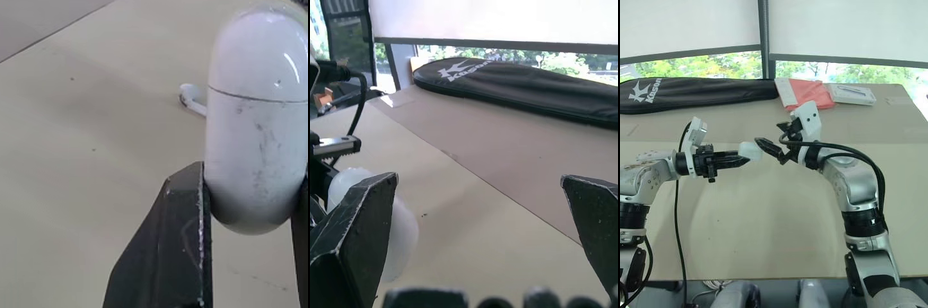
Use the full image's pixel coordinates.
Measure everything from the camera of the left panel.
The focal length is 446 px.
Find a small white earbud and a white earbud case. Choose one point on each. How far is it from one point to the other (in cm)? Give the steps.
Small white earbud: at (191, 96), depth ≈ 31.6 cm
White earbud case: at (261, 120), depth ≈ 7.9 cm
Offset across the image ≈ 4.1 cm
Depth offset = 31.6 − 7.9 = 23.7 cm
Straight-line distance = √(offset across the image² + depth offset²) = √(4.1² + 23.7²) = 24.1 cm
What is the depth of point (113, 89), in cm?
29.7
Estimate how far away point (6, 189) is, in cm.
20.7
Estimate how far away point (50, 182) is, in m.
0.220
